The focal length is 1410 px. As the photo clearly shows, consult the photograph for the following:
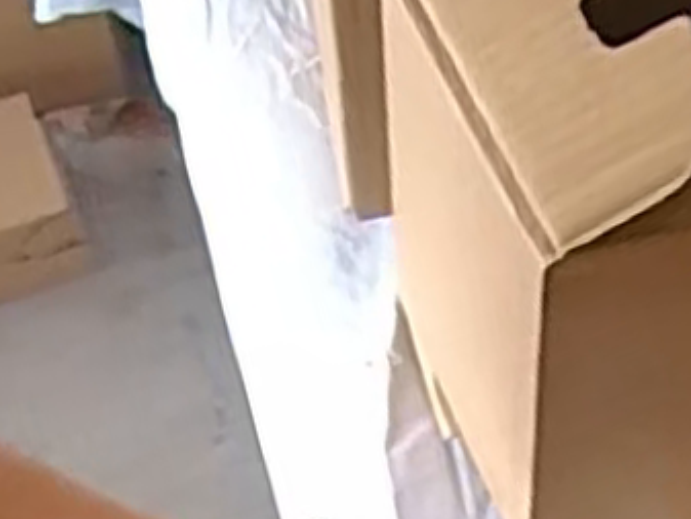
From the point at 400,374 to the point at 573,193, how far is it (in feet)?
0.65

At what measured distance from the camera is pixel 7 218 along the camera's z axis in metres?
1.29

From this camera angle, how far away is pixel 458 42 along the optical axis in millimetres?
402

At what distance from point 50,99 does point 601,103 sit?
1209 mm

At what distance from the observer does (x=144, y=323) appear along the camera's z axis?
4.504ft

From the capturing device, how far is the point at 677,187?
342mm

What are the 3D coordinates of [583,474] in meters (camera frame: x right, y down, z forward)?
(0.075, 0.068, 0.440)

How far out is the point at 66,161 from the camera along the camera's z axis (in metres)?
1.51

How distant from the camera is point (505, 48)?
390mm

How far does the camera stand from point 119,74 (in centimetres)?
148.0

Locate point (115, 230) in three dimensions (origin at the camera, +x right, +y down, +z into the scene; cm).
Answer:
(-21.4, -2.7, 137.3)

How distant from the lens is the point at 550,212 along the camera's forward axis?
0.35 meters

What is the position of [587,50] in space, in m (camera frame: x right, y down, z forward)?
(0.065, -0.056, 0.375)

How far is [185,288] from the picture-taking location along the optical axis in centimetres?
137.0

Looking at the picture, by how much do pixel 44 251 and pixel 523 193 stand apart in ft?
3.34
